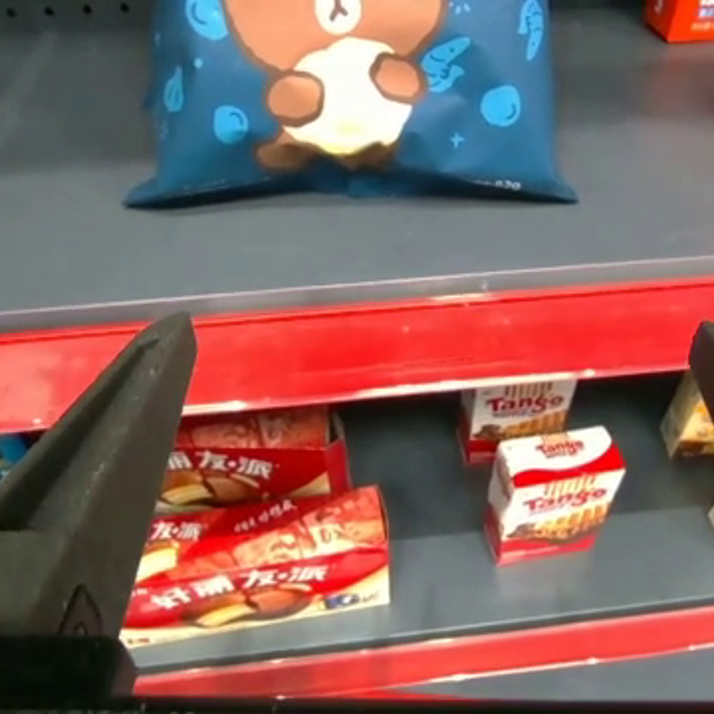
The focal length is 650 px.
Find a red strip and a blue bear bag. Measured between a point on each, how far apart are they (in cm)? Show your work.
Red strip: at (588, 643), depth ≈ 59.5 cm
Blue bear bag: at (361, 98), depth ≈ 27.6 cm
Gap across the image ≈ 42.2 cm
Depth gap = 59.5 − 27.6 = 31.9 cm
Total distance = √(gap across the image² + depth gap²) = √(42.2² + 31.9²) = 52.9 cm
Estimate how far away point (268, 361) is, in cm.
26.3
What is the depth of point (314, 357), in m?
0.264
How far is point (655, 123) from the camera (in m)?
0.359
